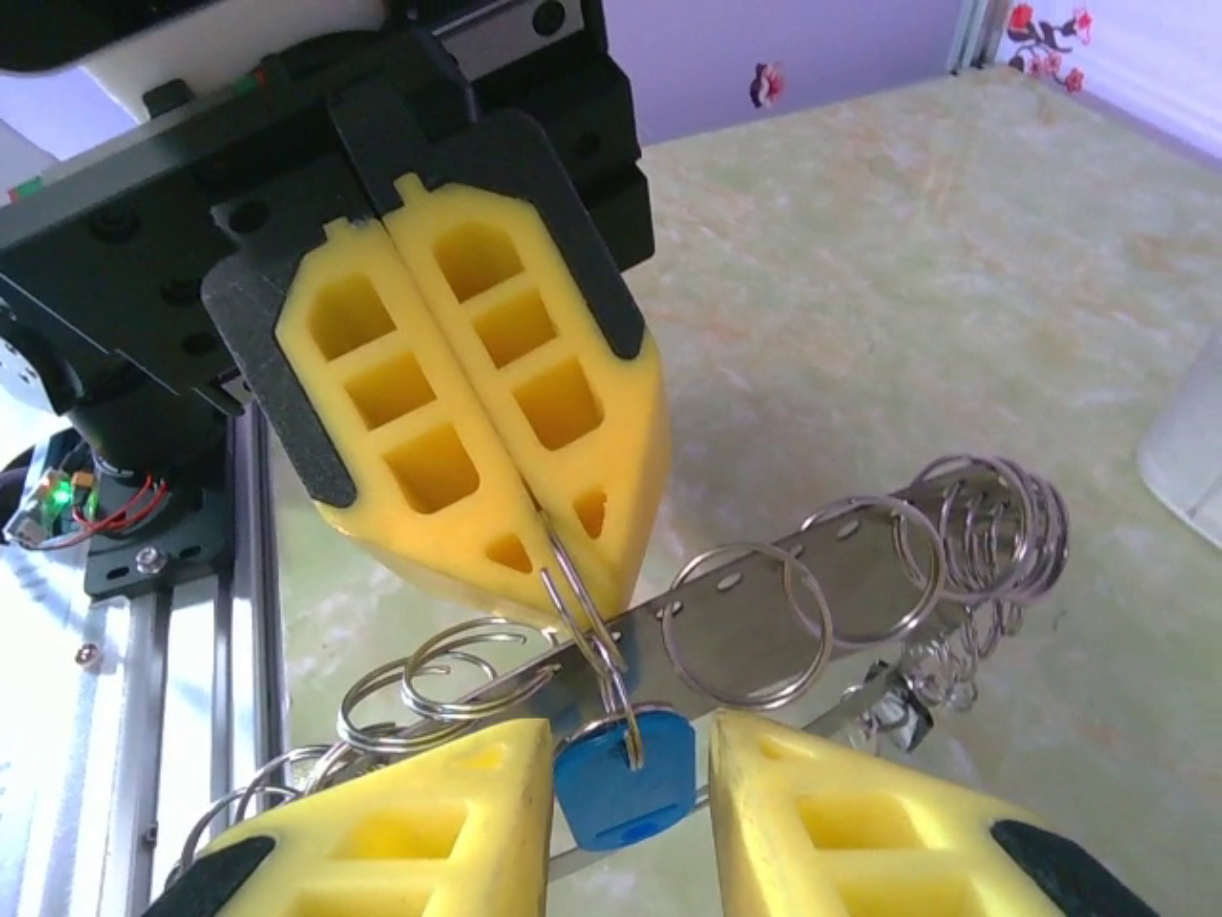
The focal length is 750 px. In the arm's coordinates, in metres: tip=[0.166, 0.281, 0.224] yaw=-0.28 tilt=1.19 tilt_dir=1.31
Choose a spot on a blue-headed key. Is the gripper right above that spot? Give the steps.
Blue-headed key: pixel (621, 803)
Spot straight below the gripper: (636, 801)
Error right in the image ≈ -0.002 m
Error up in the image ≈ 0.000 m
Image right, in the arm's axes = (cos(yaw), sin(yaw)) = (cos(-0.28), sin(-0.28)) = (0.961, -0.276)
Image up, in the arm's axes = (-sin(yaw), cos(yaw)) = (0.276, 0.961)
Move = error right × image right + error up × image up = -0.002 × (0.961, -0.276) + 0.000 × (0.276, 0.961) = (-0.002, 0.001) m
Goal = tip + move = (0.166, 0.281) + (-0.002, 0.001) = (0.164, 0.282) m
Length of the move = √((-0.002)² + 0.001²) = 0.002 m
Lined up (within 0.02 m)? 0.002 < 0.02, so yes
